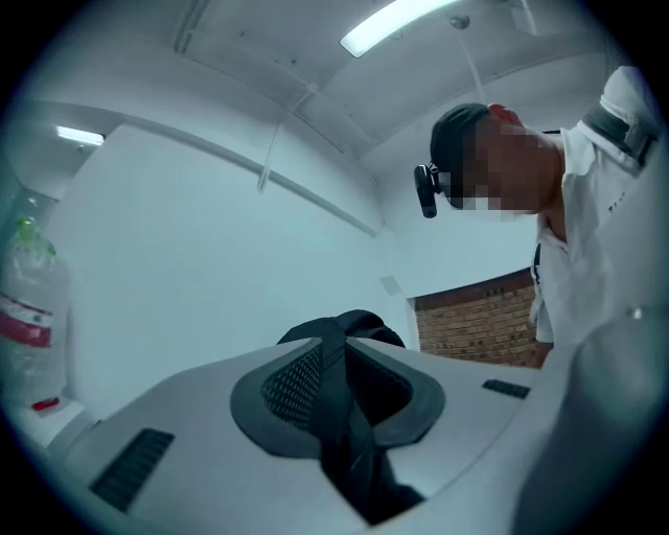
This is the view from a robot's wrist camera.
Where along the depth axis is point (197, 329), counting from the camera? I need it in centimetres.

47 cm

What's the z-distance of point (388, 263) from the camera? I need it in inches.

64 in

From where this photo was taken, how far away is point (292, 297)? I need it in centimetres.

82 cm

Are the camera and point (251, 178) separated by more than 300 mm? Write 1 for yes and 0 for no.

1

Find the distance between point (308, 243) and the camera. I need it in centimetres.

101 cm

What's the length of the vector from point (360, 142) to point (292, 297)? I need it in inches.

75 in

